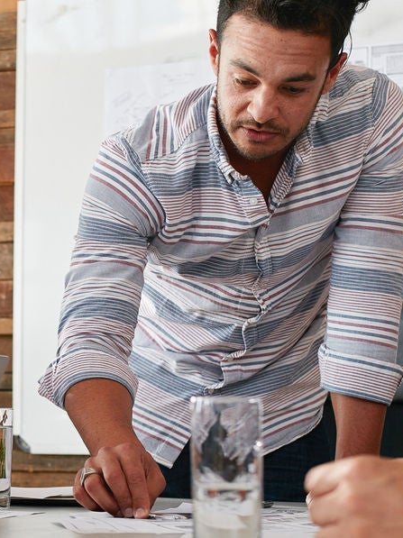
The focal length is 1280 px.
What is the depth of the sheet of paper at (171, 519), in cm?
135.6
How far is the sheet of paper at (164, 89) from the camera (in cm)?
351.2
